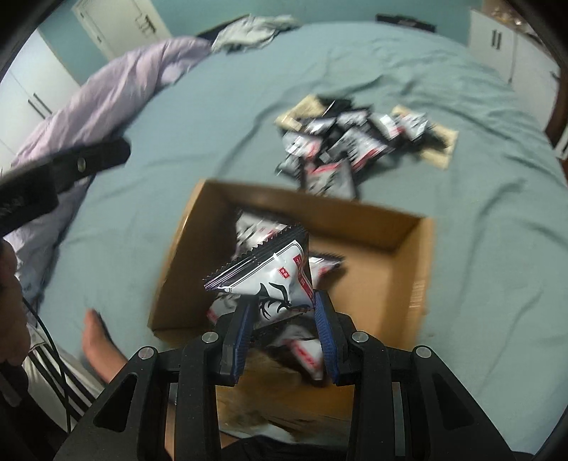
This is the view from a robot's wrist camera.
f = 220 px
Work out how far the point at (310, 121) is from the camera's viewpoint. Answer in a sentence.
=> The point at (310, 121) lies at roughly 9.1 inches from the camera.
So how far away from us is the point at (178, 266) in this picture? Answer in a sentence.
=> The distance between the lens and the point at (178, 266) is 6.2 inches.
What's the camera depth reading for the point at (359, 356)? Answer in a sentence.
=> The point at (359, 356) lies at roughly 2.7 inches from the camera.
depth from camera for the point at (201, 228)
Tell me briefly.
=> The depth at the point at (201, 228) is 6.8 inches.
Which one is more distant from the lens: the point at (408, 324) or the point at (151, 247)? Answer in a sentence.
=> When the point at (408, 324) and the point at (151, 247) are compared by camera distance, the farther is the point at (151, 247).
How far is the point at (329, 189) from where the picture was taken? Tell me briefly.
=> The depth at the point at (329, 189) is 7.8 inches.
